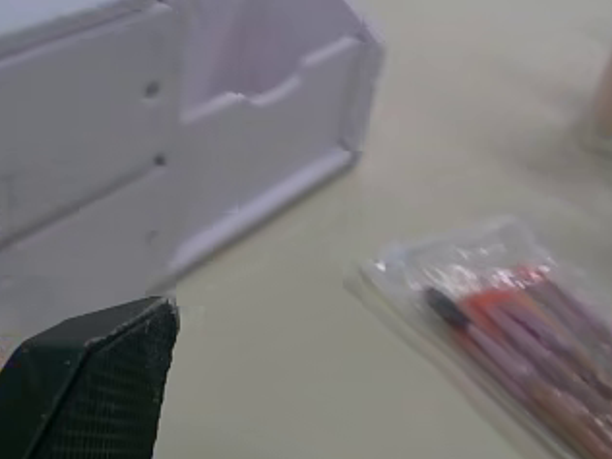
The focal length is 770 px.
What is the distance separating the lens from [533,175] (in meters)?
0.364

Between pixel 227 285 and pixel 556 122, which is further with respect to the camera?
pixel 556 122

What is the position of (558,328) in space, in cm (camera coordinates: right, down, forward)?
(9.7, 3.8, 28.6)

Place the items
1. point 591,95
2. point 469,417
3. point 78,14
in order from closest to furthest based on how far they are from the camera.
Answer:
point 78,14, point 469,417, point 591,95

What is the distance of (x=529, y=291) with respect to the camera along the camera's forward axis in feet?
0.990

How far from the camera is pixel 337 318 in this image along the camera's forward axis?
281 millimetres

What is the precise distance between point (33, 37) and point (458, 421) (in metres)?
0.172

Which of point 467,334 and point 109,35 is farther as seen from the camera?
point 467,334

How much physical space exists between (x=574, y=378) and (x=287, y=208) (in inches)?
5.30

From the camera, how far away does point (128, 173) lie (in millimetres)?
228

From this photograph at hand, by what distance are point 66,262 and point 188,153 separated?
0.057 m

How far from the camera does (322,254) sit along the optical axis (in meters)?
0.307

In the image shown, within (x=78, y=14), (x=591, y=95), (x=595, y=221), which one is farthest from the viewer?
(x=591, y=95)

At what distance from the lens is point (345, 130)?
332 millimetres

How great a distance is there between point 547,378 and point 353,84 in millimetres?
141

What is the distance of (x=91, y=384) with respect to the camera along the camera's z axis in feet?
0.244

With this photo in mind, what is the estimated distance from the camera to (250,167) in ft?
0.961

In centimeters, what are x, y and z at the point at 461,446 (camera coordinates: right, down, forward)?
(5.1, 7.0, 24.5)

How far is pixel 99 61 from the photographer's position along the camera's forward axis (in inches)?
7.78

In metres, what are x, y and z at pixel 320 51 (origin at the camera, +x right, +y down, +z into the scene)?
(0.006, -0.068, 0.295)

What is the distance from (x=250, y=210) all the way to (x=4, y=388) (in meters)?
0.234

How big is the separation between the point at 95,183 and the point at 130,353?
14.2 cm
